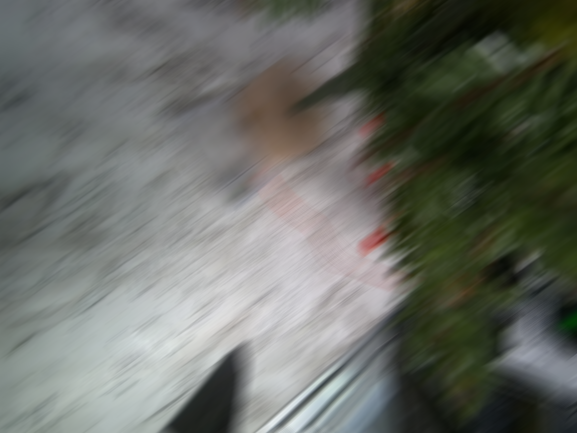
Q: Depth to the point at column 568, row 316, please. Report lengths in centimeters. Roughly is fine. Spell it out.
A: twenty-three centimetres
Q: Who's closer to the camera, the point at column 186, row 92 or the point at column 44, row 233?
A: the point at column 44, row 233
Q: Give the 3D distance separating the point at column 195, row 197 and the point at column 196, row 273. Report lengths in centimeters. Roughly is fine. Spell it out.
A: six centimetres
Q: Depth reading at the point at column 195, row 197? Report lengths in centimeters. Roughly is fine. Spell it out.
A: twenty-one centimetres
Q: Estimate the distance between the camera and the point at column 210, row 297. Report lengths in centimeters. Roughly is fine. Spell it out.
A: twenty-one centimetres
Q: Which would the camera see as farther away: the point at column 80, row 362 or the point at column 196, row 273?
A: the point at column 196, row 273
